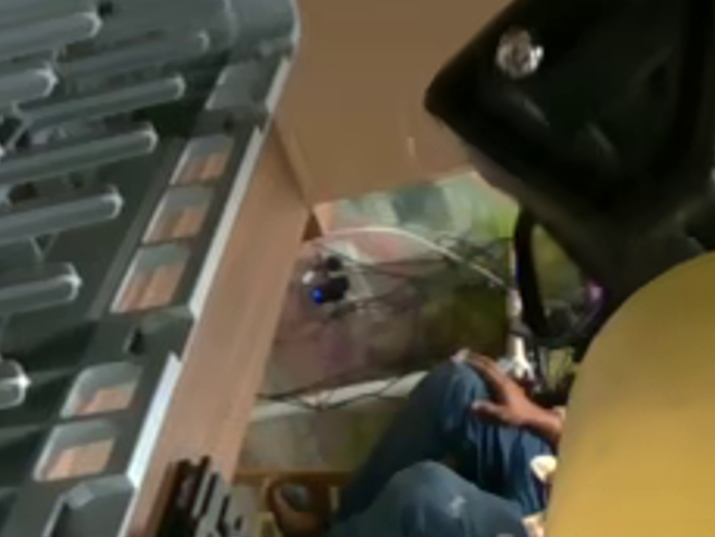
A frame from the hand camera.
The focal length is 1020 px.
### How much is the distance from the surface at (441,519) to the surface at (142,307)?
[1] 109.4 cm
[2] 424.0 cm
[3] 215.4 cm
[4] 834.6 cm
[1] 109.4 cm

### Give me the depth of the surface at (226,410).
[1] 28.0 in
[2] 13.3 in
[1] 28.0 in

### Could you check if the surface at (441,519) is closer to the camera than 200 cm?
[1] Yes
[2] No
[1] Yes

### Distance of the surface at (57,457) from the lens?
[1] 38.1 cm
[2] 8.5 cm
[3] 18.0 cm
[1] 38.1 cm

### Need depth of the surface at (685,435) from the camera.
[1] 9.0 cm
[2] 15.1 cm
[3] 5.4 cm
[1] 9.0 cm

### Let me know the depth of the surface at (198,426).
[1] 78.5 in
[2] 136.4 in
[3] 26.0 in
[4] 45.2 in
[3] 26.0 in

